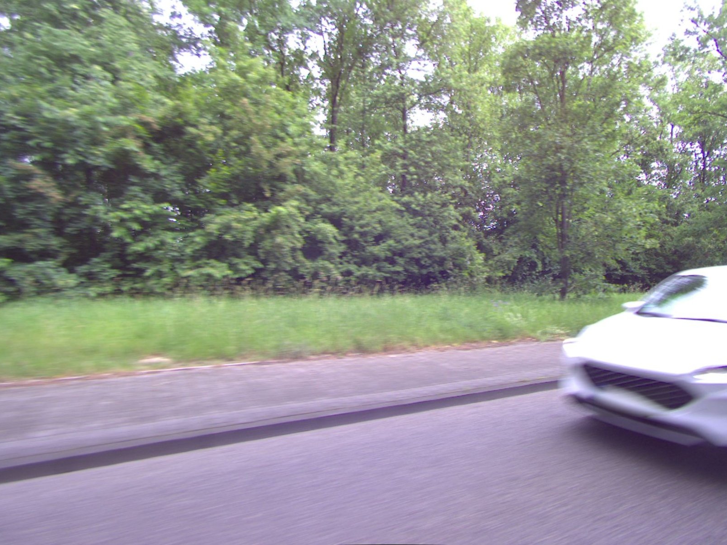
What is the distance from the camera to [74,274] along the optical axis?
41.4 feet

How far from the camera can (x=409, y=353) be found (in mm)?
7828

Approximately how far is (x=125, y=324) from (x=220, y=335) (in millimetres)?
2876

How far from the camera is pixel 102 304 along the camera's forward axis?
1058cm

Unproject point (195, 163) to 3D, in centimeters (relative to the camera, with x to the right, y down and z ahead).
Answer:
(-513, -320, 1417)

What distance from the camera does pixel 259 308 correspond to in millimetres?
9742

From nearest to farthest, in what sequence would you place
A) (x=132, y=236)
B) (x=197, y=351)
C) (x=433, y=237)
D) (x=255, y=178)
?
(x=197, y=351) < (x=132, y=236) < (x=255, y=178) < (x=433, y=237)

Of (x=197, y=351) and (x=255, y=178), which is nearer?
(x=197, y=351)

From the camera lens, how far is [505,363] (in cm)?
690

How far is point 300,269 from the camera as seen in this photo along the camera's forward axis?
1505 cm

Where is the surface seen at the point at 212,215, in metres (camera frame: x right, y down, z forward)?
(-4.38, -1.61, 13.46)

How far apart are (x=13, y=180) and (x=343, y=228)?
921 cm

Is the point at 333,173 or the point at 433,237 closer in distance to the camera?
the point at 333,173

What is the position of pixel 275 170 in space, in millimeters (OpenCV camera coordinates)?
(-2844, -3211, 14925)

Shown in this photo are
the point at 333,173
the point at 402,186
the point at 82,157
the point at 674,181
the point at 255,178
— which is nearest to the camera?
the point at 82,157

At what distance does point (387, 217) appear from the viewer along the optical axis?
1784 cm

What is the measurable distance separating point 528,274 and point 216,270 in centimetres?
1711

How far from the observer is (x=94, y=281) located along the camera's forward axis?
507 inches

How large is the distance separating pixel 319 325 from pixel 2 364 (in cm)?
445

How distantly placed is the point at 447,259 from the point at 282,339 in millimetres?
13081

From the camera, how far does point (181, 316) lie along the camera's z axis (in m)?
9.16

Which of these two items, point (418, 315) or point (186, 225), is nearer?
point (418, 315)

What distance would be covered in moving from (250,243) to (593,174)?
11.9 metres
